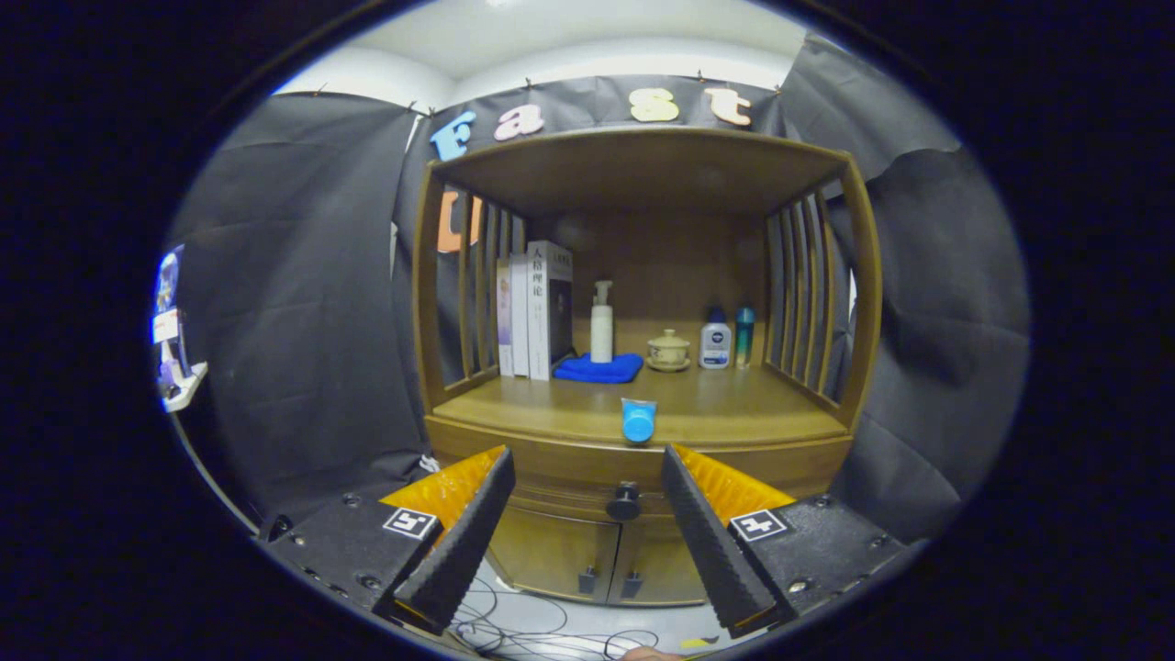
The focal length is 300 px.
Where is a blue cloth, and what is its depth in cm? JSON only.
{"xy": [576, 370], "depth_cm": 50.7}
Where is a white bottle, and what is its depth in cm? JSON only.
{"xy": [601, 310], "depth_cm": 57.5}
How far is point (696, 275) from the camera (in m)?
0.57
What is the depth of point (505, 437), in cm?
30.0
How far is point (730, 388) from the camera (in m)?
0.44
